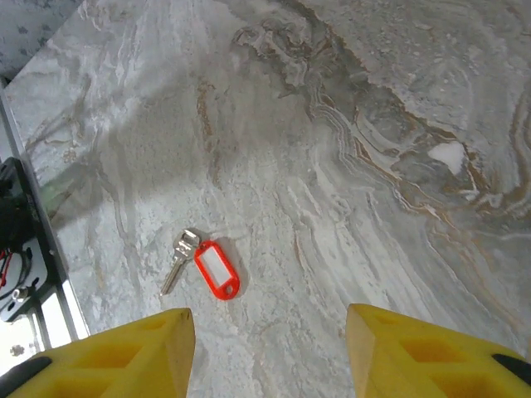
Operator: width of the red tag?
Options: 4.8 centimetres | 1.0 centimetres | 2.2 centimetres
Robot: 2.2 centimetres
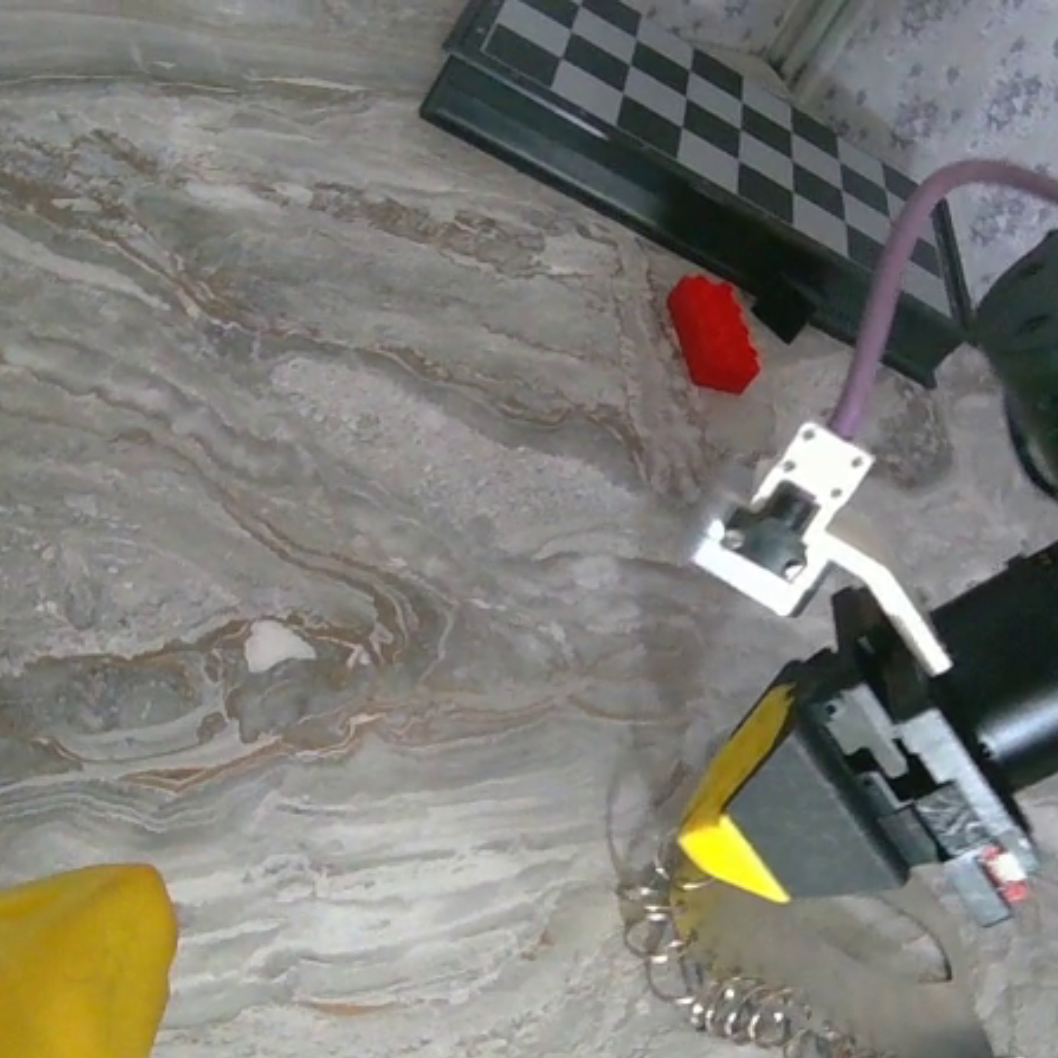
Operator: width of the small red block?
Options: 1.8 centimetres | 2.6 centimetres | 3.8 centimetres
Robot: 3.8 centimetres
